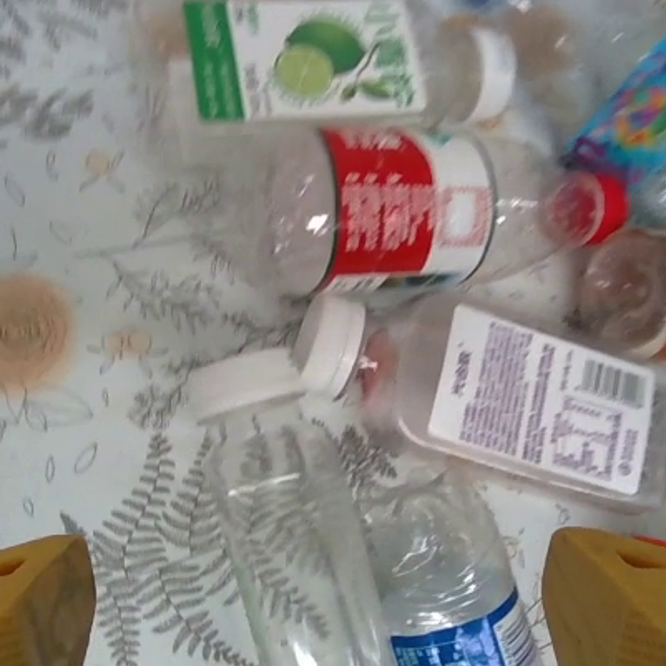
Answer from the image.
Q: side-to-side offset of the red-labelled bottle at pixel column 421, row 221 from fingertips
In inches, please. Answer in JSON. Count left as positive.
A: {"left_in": -1.5}
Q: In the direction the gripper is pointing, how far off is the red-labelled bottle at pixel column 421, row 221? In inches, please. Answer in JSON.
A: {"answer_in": 6.0}
